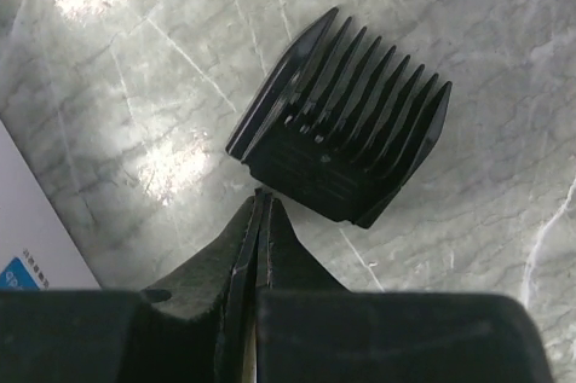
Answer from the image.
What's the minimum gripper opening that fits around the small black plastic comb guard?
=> 48 mm.
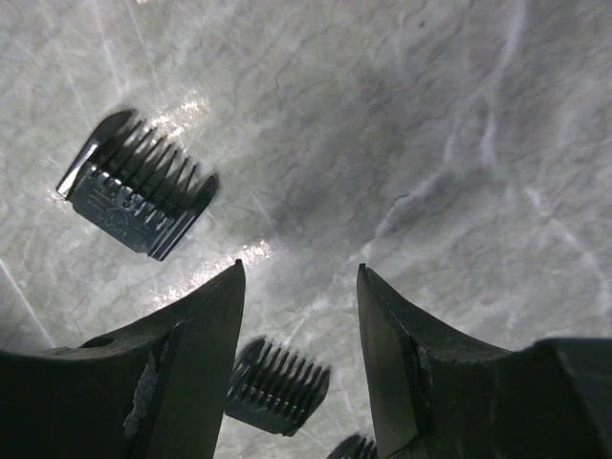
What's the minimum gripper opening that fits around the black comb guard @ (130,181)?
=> 49 mm.
